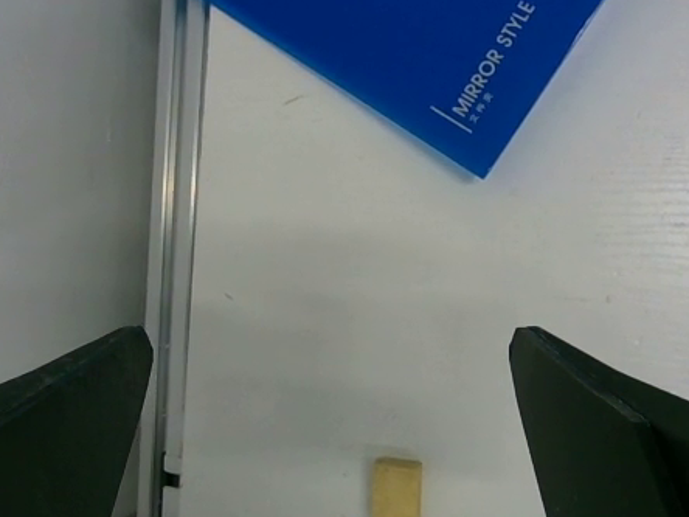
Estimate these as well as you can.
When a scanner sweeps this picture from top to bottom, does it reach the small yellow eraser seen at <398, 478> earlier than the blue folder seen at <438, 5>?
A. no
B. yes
A

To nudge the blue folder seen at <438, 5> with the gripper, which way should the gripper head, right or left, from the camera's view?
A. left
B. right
B

